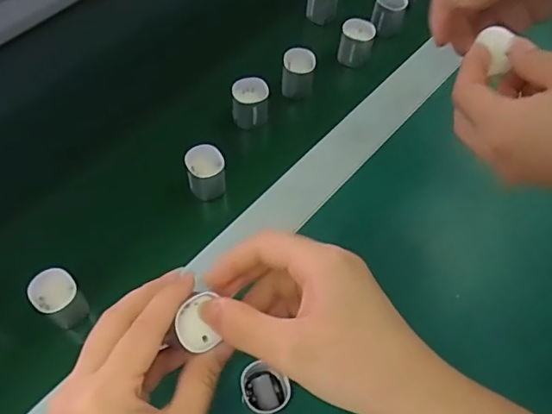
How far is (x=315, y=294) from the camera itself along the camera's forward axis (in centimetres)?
23.4

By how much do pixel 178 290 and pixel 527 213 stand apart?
0.31 m

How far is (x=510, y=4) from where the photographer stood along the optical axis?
350mm

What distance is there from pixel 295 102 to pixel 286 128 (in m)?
0.03

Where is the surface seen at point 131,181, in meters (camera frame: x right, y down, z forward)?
(-0.138, -0.024, 0.492)

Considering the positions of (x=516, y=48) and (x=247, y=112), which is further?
(x=247, y=112)

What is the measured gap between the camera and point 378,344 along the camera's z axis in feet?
0.74

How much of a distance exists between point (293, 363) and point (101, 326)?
9.4 cm

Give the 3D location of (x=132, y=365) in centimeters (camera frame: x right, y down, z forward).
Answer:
(-6.3, 6.9, 22.5)

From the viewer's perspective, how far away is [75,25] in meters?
0.61

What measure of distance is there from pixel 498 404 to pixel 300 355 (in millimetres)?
99

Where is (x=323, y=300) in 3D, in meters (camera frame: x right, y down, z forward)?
(0.021, 0.042, 0.231)

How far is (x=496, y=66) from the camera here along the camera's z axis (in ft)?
1.00

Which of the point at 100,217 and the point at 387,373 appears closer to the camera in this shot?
the point at 387,373

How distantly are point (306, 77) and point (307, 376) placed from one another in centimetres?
31.8

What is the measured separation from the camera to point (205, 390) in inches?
9.79

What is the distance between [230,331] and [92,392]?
0.06 m

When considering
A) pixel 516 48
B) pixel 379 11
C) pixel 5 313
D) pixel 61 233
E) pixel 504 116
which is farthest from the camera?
pixel 379 11

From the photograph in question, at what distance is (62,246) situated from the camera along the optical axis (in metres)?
0.45

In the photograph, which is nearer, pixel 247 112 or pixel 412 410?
pixel 412 410

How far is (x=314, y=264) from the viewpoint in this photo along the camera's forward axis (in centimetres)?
23.8

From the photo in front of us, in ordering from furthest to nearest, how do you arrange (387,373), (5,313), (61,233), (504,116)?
(61,233), (5,313), (504,116), (387,373)

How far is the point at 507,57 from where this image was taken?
0.981 feet
